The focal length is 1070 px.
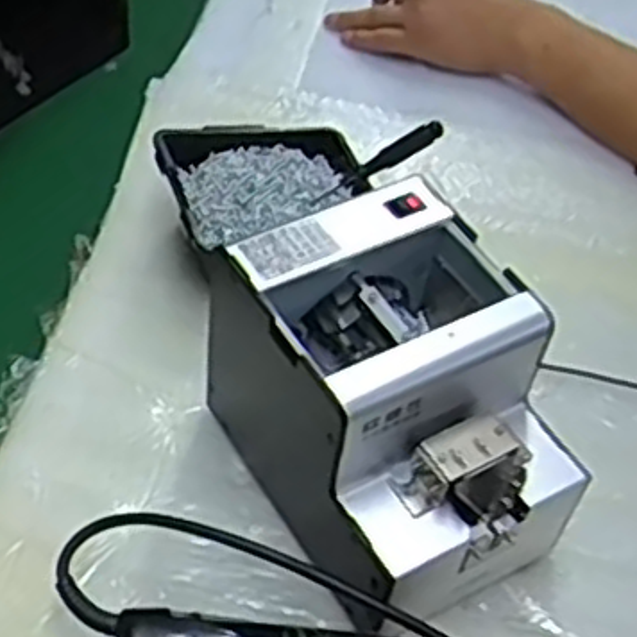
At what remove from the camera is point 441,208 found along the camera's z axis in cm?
57.8

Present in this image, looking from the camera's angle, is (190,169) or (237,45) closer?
(190,169)

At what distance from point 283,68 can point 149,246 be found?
24.2 centimetres

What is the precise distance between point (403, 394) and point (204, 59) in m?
0.487

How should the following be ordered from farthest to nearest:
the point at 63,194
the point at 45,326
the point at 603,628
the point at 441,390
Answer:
the point at 63,194
the point at 45,326
the point at 603,628
the point at 441,390

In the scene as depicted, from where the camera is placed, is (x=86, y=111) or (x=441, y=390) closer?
(x=441, y=390)

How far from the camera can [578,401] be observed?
0.686m

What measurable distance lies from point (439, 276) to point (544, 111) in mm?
345

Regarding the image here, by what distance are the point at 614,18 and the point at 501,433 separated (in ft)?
2.292

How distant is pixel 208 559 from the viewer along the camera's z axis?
584 millimetres

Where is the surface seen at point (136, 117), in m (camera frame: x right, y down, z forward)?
(-0.145, -0.160, 0.863)

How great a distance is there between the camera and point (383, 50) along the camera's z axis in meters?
0.933

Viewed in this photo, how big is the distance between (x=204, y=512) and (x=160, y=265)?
0.198 metres

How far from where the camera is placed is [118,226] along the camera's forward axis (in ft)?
2.469

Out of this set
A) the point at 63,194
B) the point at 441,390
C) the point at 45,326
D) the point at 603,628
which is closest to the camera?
the point at 441,390

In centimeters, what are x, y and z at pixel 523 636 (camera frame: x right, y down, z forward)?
(11.0, 17.0, 57.0)

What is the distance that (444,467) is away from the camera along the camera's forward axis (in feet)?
1.710

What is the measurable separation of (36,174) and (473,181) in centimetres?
33.6

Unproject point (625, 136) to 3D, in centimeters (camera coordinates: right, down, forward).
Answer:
(24.4, -14.4, 88.6)

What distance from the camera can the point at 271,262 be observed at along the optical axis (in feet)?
1.771

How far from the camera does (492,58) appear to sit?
90.0 centimetres

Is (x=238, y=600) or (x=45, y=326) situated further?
(x=45, y=326)

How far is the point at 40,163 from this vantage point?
32.96 inches
